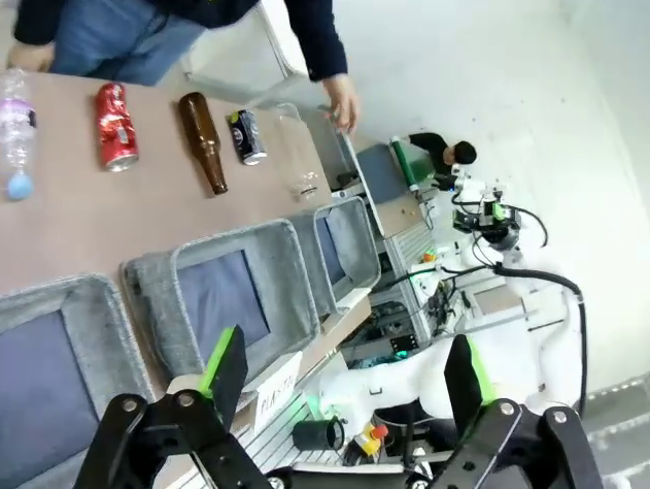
Q: Camera distance of the spot at pixel (78, 421)? I need it in metres. Digits only.
A: 0.33
Q: What's the straight distance from the spot at pixel (136, 272) over to the spot at pixel (89, 68)? I need it in metres. Digits only.
A: 0.44
Q: Please report the distance between the lens and the spot at pixel (617, 280). I need it in metres. Digits only.
A: 2.46
Q: Kindly provide the distance between the spot at pixel (617, 280) and the spot at pixel (450, 318). I need it in metres. Digits only.
A: 1.67
